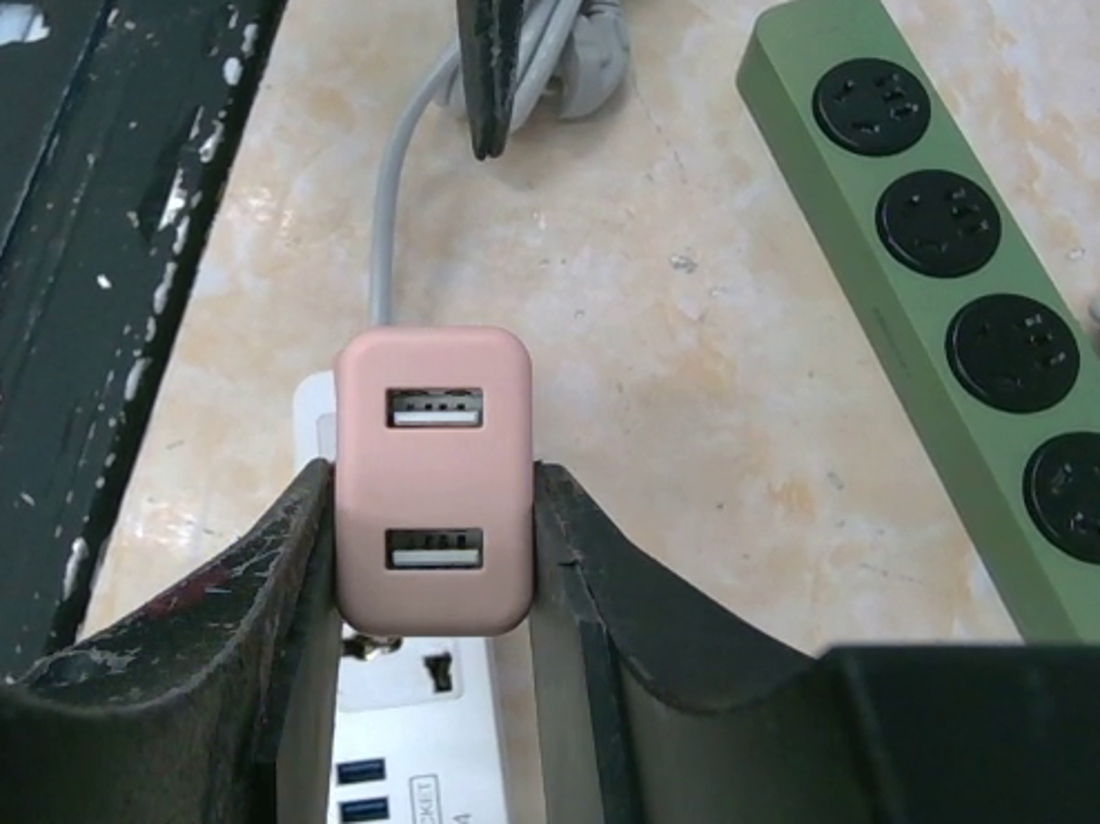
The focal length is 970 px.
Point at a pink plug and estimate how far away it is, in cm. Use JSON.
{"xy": [430, 415], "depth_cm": 12.5}
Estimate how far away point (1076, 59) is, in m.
0.34
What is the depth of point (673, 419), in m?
0.30
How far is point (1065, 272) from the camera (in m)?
0.31
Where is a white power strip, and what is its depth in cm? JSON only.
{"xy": [417, 727], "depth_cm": 25.0}
